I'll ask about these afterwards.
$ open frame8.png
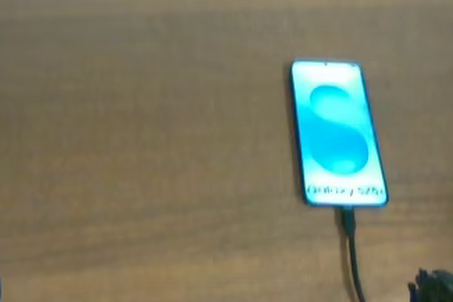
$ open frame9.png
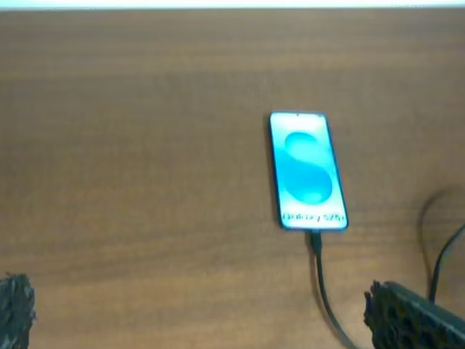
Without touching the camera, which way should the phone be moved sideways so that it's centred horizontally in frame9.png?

left

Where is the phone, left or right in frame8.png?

right

